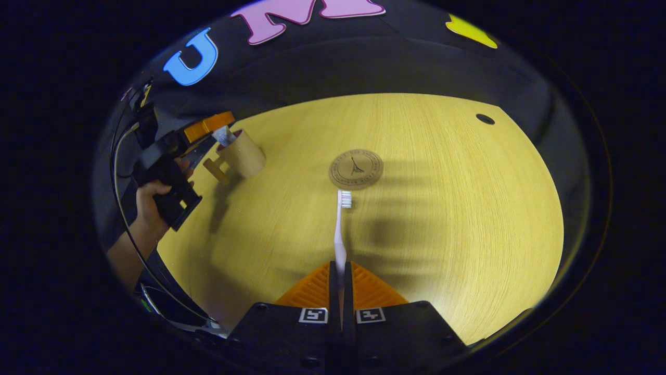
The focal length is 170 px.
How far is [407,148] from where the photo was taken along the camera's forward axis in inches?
11.34

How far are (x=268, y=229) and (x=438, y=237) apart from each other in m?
0.272

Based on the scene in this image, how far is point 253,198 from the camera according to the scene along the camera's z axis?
32.4cm

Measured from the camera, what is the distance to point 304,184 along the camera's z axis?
0.307 meters

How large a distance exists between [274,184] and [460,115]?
50.4cm

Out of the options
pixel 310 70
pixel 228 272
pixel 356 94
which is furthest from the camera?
pixel 356 94

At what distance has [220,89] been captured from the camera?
15.95 inches

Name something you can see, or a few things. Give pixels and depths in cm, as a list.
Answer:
- toothbrush [340, 249]: 15.1 cm
- desktop [469, 208]: 19.1 cm
- tube [225, 137]: 28.6 cm
- cup [242, 155]: 30.9 cm
- round coaster [356, 169]: 29.3 cm

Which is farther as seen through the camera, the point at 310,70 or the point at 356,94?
the point at 356,94

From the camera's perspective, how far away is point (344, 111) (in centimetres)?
41.9

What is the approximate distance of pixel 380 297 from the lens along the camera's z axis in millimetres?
82

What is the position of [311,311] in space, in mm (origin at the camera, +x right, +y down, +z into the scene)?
(-11, 69, 64)

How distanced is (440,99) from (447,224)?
438 mm

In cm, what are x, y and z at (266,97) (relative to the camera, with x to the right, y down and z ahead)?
(-24.9, -39.3, 48.3)

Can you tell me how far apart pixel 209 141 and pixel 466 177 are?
1013mm

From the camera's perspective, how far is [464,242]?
16.9 centimetres

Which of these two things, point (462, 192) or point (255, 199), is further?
point (255, 199)

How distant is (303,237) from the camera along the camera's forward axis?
24.7cm
